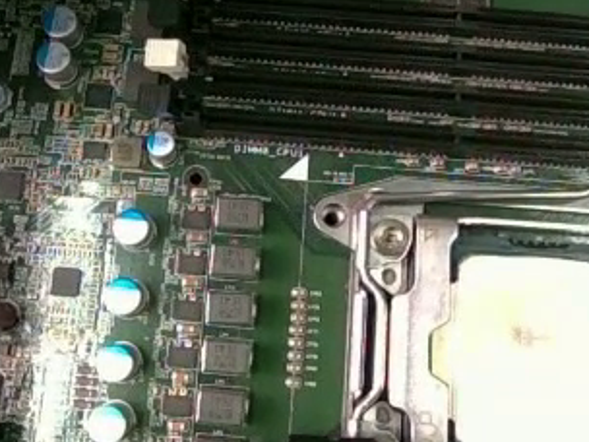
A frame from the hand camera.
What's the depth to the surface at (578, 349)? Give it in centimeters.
16.8cm
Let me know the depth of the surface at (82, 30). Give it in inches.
7.1in
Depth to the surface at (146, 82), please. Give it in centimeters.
17.8cm
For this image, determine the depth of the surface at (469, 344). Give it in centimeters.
16.8cm
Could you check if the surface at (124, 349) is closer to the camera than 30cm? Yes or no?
Yes
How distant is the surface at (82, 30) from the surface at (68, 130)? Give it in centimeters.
2.5cm
